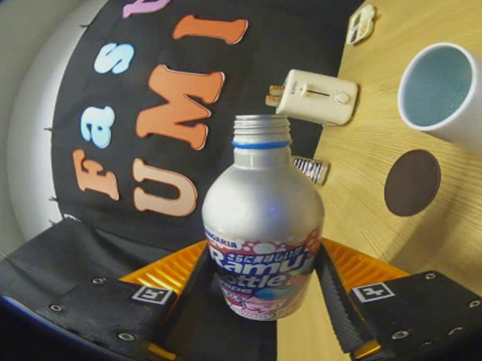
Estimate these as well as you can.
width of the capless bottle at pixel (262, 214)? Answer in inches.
2.3 in
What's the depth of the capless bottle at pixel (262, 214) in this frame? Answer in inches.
3.9 in
